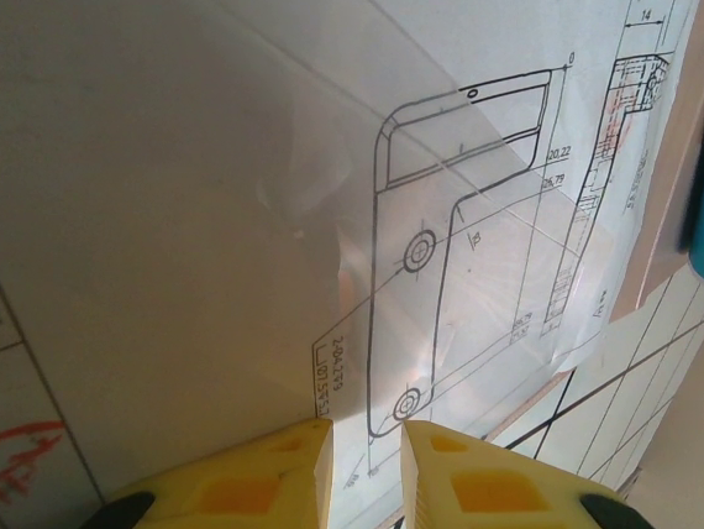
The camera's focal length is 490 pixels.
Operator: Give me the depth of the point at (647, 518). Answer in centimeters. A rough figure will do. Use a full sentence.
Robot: The point at (647, 518) has a depth from the camera of 61 centimeters.
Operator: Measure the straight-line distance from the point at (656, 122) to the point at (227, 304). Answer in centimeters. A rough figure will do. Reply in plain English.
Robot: Straight-line distance, the point at (656, 122) to the point at (227, 304): 14 centimeters.
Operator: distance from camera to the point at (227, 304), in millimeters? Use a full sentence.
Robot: The point at (227, 304) is at a depth of 65 millimeters.
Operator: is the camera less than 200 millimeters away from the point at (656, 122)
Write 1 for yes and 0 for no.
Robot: 1
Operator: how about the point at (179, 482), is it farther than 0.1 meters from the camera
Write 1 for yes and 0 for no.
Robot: 0
